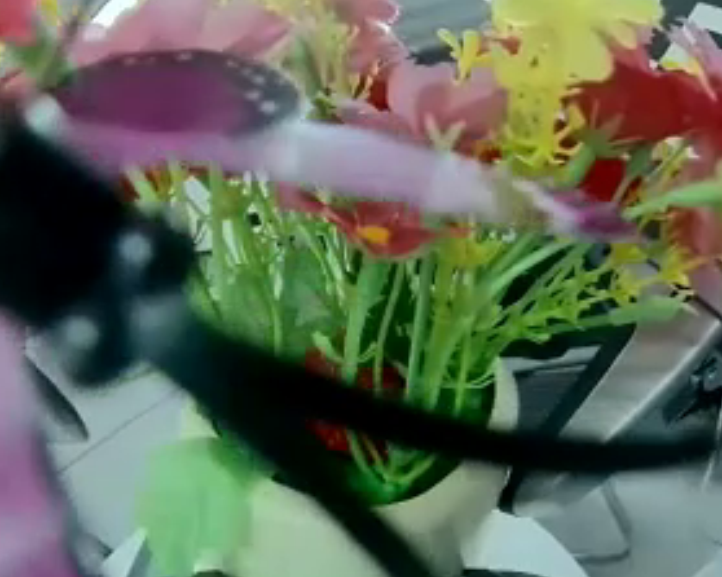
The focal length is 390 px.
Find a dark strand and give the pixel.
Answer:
(306, 404)

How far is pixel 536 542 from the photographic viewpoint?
0.891ft

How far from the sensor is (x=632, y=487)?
3.115ft

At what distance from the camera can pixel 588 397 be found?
0.107 metres

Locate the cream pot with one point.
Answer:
(335, 567)

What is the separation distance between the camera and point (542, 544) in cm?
26.8
